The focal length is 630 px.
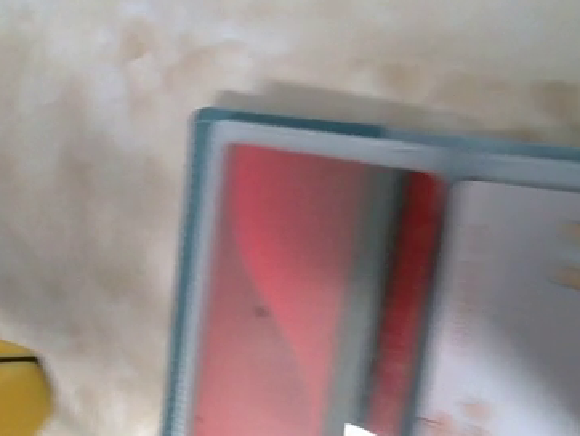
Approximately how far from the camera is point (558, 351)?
11.3 centimetres

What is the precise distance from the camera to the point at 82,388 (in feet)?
0.743

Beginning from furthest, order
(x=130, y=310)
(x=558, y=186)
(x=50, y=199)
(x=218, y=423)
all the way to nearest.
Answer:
(x=50, y=199) > (x=130, y=310) > (x=218, y=423) > (x=558, y=186)

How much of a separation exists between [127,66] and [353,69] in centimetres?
8.7

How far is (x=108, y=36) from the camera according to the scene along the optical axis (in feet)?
0.700

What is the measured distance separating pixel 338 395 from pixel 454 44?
81 mm

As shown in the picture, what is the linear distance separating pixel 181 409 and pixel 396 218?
3.23 inches

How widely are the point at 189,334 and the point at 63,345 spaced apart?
0.307 feet

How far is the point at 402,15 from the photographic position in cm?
14.8

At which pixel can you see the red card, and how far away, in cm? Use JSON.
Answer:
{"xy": [273, 313], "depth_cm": 15.0}

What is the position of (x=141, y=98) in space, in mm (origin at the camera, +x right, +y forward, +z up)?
(-48, 203, 38)

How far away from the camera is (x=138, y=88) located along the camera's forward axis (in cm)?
20.4

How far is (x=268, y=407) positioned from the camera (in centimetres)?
15.2

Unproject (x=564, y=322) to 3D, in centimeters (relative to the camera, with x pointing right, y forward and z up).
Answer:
(4.8, 11.3, -1.9)

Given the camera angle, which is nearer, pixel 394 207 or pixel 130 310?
pixel 394 207

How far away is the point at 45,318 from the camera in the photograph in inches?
9.46

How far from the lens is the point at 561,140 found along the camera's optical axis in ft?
0.419

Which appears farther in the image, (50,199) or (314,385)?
(50,199)
